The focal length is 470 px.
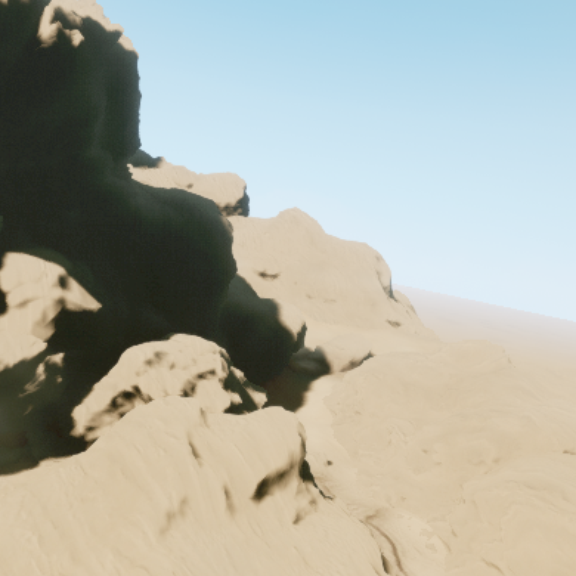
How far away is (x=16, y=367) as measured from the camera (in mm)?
39209

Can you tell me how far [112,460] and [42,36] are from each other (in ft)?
128

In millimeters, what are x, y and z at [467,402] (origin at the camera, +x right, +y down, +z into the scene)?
(18705, 12306, 50803)

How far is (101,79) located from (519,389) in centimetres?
5691

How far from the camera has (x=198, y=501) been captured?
973 inches

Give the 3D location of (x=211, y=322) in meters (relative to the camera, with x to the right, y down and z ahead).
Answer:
(-11.31, 5.31, 68.18)

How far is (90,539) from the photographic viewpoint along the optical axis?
856 inches

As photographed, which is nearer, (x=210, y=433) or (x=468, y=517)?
(x=210, y=433)

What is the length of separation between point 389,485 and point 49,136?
50620mm

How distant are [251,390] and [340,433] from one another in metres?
12.5

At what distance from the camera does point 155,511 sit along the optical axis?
2253 cm

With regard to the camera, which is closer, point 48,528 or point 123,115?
point 48,528

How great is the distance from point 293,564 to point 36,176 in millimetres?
47021

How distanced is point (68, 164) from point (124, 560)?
46.0m

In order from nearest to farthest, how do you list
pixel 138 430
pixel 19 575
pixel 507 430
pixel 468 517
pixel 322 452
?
1. pixel 19 575
2. pixel 138 430
3. pixel 468 517
4. pixel 507 430
5. pixel 322 452

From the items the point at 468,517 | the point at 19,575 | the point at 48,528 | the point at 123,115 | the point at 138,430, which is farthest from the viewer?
the point at 123,115

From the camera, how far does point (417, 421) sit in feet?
174

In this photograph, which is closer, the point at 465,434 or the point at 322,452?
the point at 465,434

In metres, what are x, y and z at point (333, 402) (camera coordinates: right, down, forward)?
(6.17, 16.44, 66.49)

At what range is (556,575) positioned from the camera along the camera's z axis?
30.6m

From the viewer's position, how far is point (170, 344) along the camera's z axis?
161 ft

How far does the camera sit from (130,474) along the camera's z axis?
25.1 meters

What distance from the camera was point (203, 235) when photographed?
67.0m
